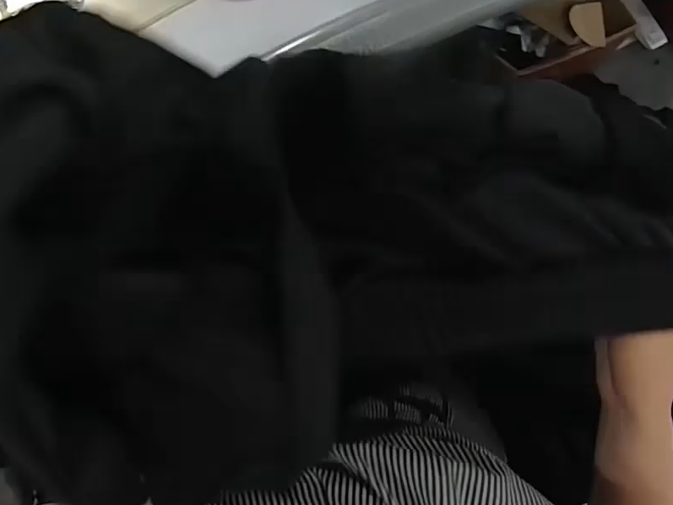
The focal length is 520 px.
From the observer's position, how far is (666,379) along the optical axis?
24.2cm

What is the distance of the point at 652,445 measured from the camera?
25.3 centimetres

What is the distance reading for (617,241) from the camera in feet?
0.711

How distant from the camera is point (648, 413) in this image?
24.6cm
